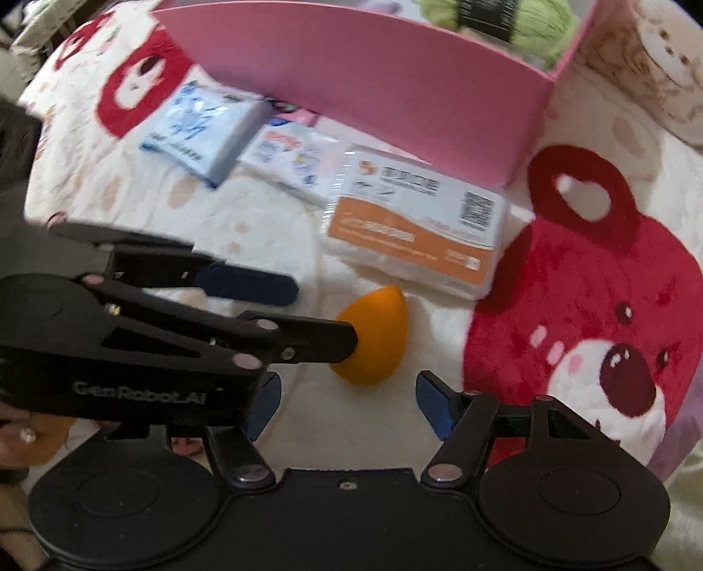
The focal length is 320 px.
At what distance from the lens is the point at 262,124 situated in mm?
222

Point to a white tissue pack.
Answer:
(289,157)

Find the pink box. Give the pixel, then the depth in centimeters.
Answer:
(395,88), 13.5 centimeters

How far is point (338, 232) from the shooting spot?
0.513ft

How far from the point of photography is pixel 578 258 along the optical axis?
0.505 ft

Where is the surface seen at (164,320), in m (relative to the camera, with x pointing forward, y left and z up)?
(0.088, 0.056, -0.005)

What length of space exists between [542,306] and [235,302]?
0.601 feet

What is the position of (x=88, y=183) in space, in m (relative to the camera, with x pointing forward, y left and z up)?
(0.260, 0.290, 0.135)

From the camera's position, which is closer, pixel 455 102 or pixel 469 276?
pixel 455 102

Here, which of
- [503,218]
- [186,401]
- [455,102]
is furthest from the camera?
[503,218]

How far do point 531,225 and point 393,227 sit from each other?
0.09 m

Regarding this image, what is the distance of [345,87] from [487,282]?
0.13 meters

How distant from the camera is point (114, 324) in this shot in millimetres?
70

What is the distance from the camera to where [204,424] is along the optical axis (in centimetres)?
7.8

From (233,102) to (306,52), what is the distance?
10.6cm

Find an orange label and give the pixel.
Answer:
[413,229]

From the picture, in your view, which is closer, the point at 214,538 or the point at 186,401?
the point at 214,538

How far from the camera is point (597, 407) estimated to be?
5.41 inches

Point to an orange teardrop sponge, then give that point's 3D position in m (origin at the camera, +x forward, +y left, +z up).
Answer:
(378,334), at (0.153, -0.014, -0.014)

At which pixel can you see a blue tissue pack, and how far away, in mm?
[202,127], 220 mm

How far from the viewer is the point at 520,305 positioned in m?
0.16

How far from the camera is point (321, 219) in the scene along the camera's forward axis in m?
0.20
